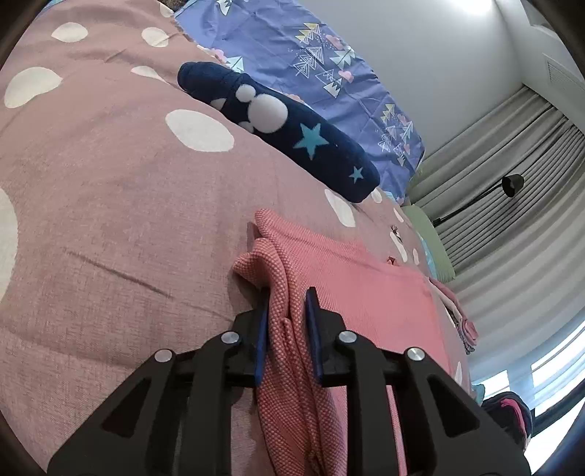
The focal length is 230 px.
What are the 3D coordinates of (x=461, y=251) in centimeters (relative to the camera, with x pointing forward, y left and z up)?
(109.7, -104.7, -8.2)

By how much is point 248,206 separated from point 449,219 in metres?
1.533

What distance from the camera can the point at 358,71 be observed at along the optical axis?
2.620ft

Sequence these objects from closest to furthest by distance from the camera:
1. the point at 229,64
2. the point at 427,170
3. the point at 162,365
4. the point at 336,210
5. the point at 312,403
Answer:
the point at 162,365 → the point at 312,403 → the point at 336,210 → the point at 229,64 → the point at 427,170

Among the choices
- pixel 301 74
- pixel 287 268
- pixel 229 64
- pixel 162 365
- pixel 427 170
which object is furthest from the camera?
pixel 427 170

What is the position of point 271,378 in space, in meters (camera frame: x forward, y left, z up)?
(0.089, 0.009, -0.065)

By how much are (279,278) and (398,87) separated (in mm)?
1442

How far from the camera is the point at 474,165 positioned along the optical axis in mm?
1148

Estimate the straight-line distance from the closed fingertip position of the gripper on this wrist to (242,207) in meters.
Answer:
0.070

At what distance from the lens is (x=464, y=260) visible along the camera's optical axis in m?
1.060

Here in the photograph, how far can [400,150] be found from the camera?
1115mm

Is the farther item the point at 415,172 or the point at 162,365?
the point at 415,172

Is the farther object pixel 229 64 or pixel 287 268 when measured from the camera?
pixel 229 64

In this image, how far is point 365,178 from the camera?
1.202ft

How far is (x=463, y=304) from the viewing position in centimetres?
104.5

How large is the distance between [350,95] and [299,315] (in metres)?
1.053

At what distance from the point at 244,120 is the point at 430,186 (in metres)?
1.582

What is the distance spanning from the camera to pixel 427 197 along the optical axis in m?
1.404

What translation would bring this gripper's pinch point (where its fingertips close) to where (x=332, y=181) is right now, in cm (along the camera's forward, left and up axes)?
(23.0, -6.8, 12.8)

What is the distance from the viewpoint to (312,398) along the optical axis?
3.34 inches

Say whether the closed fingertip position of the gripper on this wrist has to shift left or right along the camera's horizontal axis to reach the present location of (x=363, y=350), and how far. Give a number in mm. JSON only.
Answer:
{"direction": "right", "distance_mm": 26}

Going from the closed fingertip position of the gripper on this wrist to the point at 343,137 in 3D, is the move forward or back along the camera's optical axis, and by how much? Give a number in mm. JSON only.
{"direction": "forward", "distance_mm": 209}

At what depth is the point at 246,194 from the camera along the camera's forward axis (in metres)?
0.166

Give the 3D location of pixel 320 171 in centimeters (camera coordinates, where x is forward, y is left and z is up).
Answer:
(35.1, -4.6, 10.7)

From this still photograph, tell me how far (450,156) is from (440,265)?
933mm

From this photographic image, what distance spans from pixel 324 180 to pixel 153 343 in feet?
1.110
